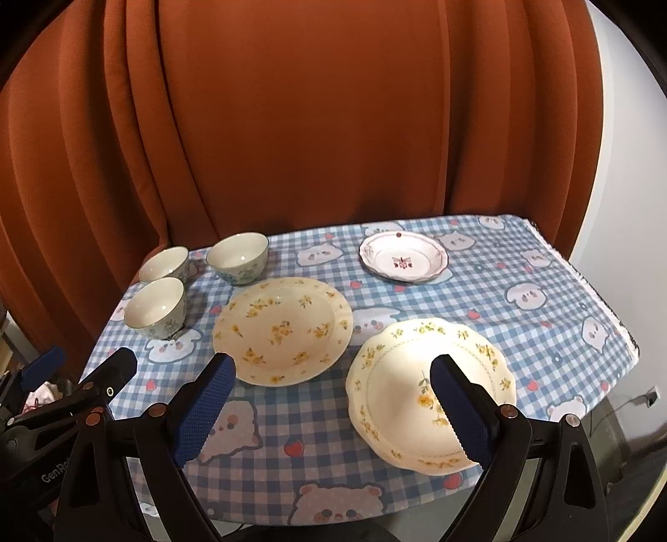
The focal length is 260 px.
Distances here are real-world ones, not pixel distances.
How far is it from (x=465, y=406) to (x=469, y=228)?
657 mm

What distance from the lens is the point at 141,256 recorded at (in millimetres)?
592

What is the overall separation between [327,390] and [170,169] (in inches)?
21.39

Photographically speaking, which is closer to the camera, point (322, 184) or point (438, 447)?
point (438, 447)

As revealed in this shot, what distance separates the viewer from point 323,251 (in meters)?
0.562

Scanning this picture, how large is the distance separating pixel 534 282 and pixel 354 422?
48.5 centimetres

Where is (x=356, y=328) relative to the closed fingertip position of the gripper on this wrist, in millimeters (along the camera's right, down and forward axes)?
(37, 28, 258)

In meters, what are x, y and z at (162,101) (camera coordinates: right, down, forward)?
(-0.350, -0.380, 0.338)

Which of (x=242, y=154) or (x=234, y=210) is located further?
(x=234, y=210)

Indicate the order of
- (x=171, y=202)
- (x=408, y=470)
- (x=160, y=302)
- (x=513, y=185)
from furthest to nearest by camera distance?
(x=513, y=185) > (x=171, y=202) > (x=160, y=302) > (x=408, y=470)

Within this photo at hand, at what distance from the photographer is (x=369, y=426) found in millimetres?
245

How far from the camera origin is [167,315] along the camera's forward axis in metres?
0.328

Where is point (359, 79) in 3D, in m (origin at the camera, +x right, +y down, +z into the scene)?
(0.056, -0.424, 0.398)

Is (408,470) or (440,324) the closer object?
(408,470)

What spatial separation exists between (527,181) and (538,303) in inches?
18.31

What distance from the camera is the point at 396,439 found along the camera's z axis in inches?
9.48

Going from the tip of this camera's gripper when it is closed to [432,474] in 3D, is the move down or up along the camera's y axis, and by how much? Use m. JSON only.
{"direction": "down", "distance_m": 0.145}

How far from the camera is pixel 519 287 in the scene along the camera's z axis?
1.396 feet

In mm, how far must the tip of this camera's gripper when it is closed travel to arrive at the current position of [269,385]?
190

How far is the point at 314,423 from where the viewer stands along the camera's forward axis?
27.6 cm

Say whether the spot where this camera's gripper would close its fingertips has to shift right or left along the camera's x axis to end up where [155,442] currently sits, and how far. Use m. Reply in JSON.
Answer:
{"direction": "left", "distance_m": 0.053}

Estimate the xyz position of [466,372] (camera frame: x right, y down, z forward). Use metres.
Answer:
(0.182, 0.117, 0.298)

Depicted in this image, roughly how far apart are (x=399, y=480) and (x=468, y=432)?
0.214 metres

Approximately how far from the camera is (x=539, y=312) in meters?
0.369

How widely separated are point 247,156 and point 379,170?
0.985 ft

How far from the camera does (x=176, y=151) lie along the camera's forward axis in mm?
422

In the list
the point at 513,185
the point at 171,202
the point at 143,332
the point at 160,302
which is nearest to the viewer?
the point at 143,332
